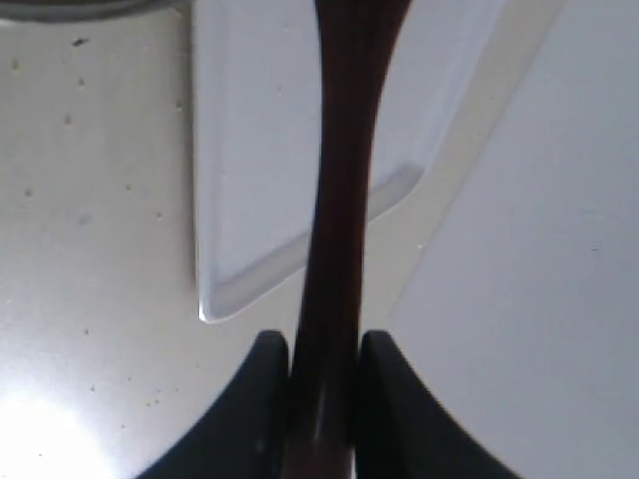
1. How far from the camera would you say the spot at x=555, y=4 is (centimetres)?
40.3 cm.
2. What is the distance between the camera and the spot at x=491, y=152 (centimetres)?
51.4 cm.
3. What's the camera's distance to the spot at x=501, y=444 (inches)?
26.6 in.
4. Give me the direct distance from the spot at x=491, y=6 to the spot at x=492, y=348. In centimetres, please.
39.2 cm.
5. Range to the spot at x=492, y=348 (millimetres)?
623 mm.
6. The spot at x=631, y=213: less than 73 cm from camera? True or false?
True.
